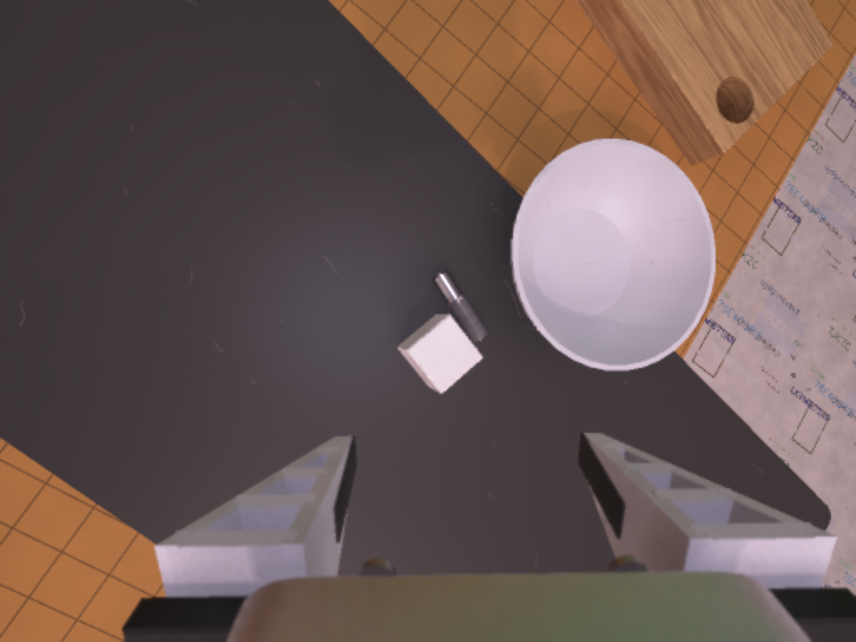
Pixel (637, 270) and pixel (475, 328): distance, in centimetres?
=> 12cm.
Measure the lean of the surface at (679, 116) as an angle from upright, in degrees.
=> 0 deg.
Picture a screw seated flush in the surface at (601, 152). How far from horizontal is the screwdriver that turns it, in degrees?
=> 22 deg.
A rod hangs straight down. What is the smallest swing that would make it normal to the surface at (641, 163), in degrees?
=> 69 deg.
